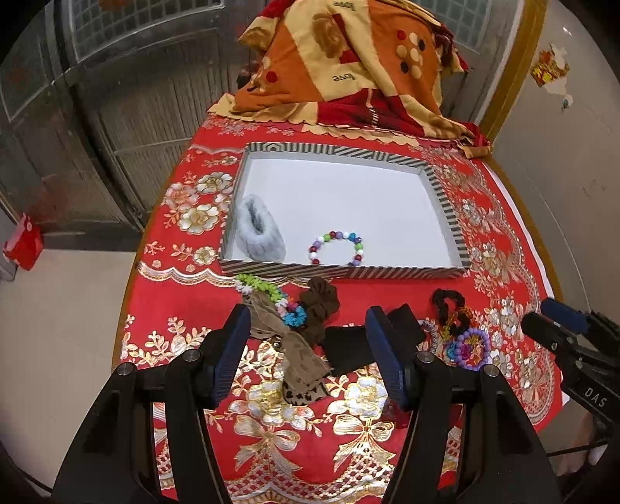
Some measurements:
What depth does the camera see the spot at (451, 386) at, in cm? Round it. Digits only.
6
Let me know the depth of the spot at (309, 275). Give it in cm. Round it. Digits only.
28
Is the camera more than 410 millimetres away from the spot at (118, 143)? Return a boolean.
true
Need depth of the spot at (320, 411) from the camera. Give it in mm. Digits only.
211
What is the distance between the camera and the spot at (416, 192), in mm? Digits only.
388
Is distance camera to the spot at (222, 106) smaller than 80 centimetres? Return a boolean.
true
